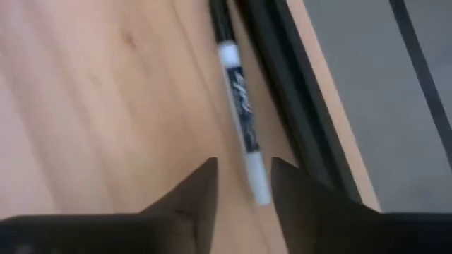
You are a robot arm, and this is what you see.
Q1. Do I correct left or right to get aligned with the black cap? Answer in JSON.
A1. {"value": "left"}

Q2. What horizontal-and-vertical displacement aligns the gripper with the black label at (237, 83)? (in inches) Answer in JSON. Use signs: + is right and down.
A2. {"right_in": -0.1, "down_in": -1.4}

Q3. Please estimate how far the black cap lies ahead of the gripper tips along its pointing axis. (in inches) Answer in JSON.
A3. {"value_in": 1.4}

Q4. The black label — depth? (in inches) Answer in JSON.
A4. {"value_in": 4.8}

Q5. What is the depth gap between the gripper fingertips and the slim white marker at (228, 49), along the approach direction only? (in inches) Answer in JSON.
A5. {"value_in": 1.3}

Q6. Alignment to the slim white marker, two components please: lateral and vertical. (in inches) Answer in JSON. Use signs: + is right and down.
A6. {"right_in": -0.3, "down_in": -2.1}

